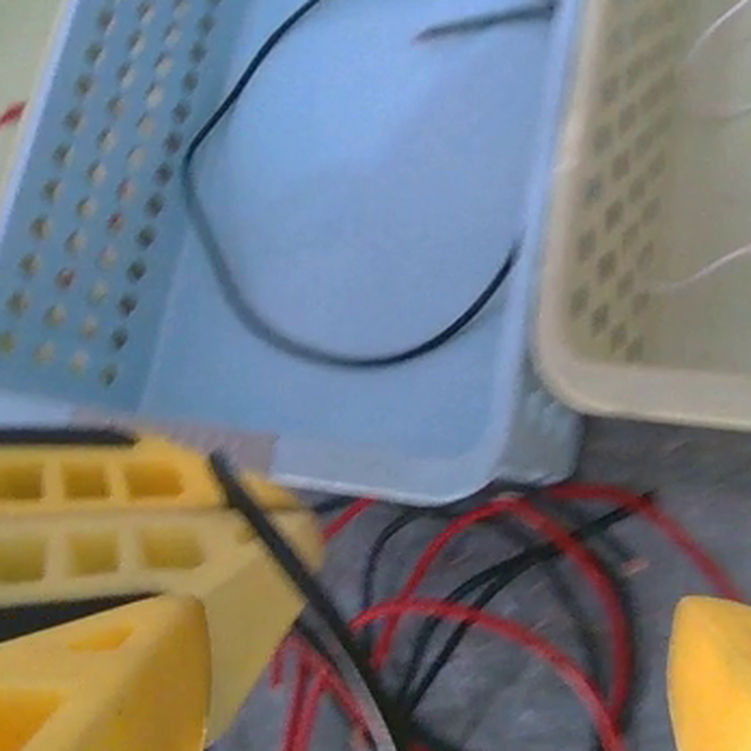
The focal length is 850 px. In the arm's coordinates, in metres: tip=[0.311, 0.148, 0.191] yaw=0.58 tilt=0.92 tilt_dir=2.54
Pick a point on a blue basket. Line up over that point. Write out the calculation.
Blue basket: pixel (374, 175)
Where the gripper would land: (712, 640)
Offset right in the picture ≈ -0.110 m
Offset up in the picture ≈ 0.175 m
Picture right, in the arm's axes = (cos(yaw), sin(yaw)) = (cos(0.58), sin(0.58)) = (0.836, 0.548)
Picture up, in the arm's axes = (-sin(yaw), cos(yaw)) = (-0.548, 0.836)
Move = offset right × picture right + offset up × picture up = -0.110 × (0.836, 0.548) + 0.175 × (-0.548, 0.836) = (-0.188, 0.086) m
Target = tip + move = (0.311, 0.148) + (-0.188, 0.086) = (0.123, 0.234) m
Distance to move = √((-0.188)² + 0.086²) = 0.207 m
Lined up before moving (within 0.02 m)? 0.207 ≥ 0.02, so no
